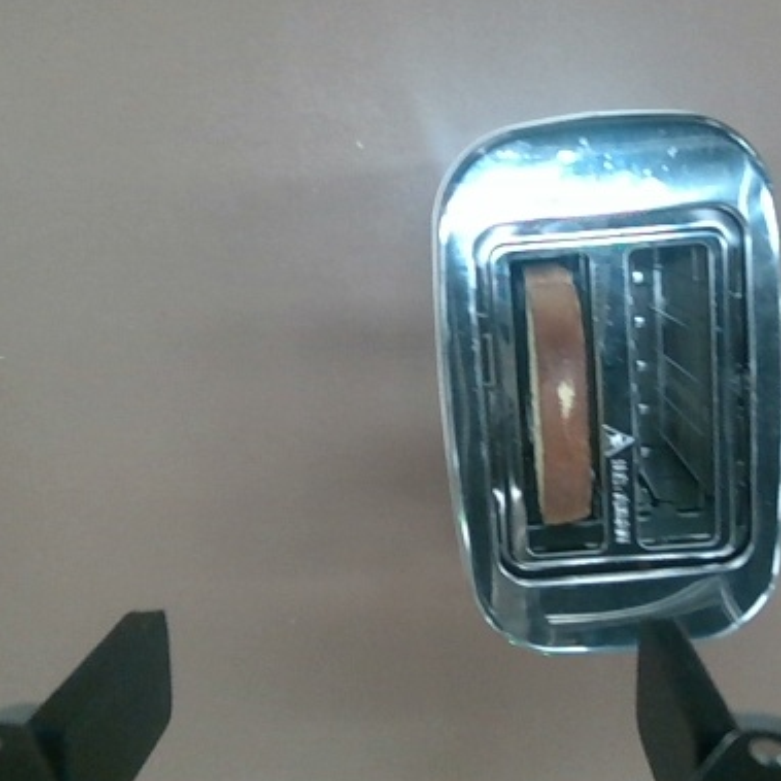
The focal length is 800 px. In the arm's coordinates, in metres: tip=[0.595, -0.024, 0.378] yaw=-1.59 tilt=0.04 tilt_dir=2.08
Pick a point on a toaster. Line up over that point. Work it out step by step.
Toaster: pixel (615, 157)
Where the gripper would land: (453, 413)
Offset right in the image ≈ 0.071 m
Offset up in the image ≈ 0.113 m
Image right, in the arm's axes = (cos(yaw), sin(yaw)) = (cos(-1.59), sin(-1.59)) = (-0.019, -1.000)
Image up, in the arm's axes = (-sin(yaw), cos(yaw)) = (1.000, -0.019)
Move = offset right · image right + offset up · image up = 0.071 · (-0.019, -1.000) + 0.113 · (1.000, -0.019) = (0.112, -0.073) m
Target = tip + move = (0.595, -0.024) + (0.112, -0.073) = (0.707, -0.097) m
Distance to move = √(0.112² + (-0.073)²) = 0.134 m
Already lined up (within 0.02 m)? 0.134 ≥ 0.02, so no
